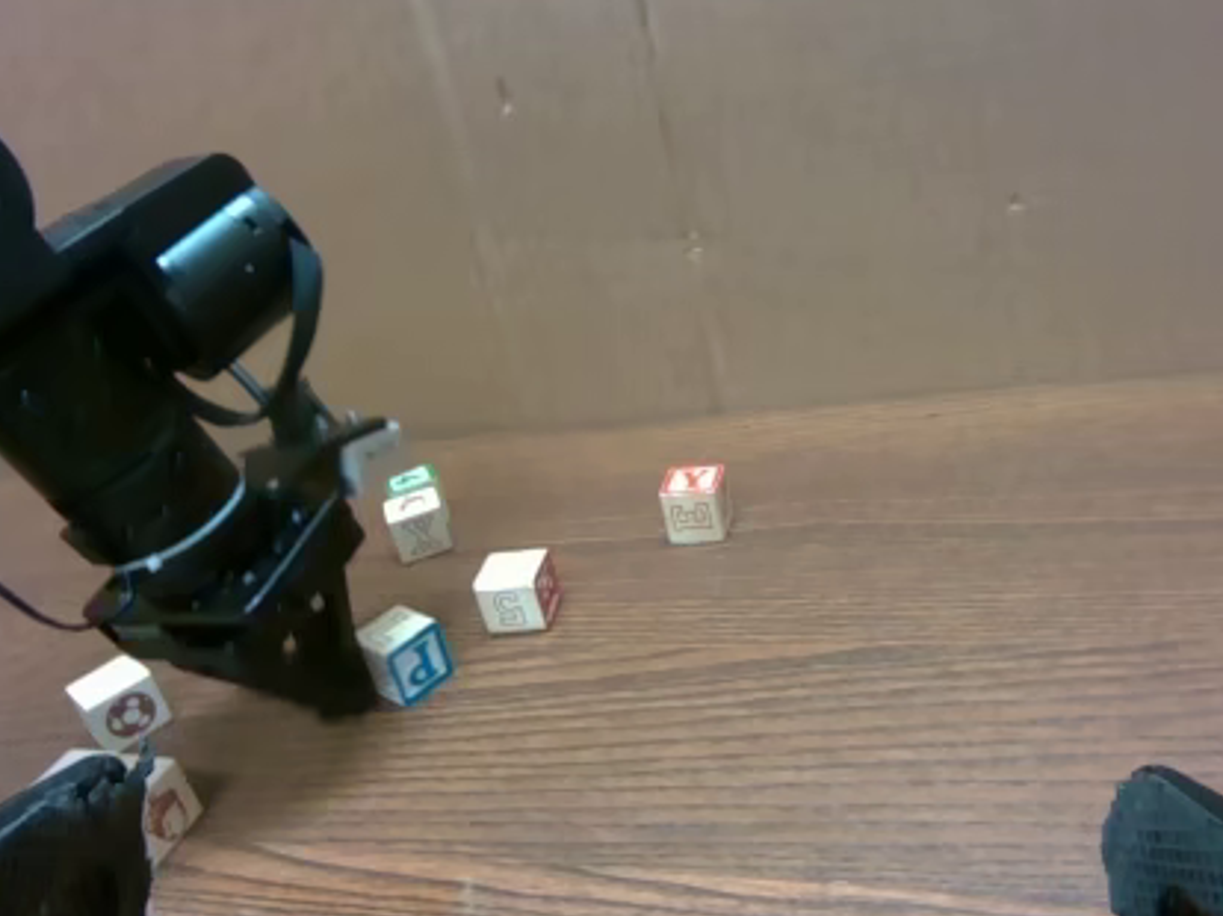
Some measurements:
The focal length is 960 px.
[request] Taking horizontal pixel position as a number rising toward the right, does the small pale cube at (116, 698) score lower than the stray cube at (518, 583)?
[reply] yes
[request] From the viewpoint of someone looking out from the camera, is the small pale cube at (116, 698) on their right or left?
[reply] left
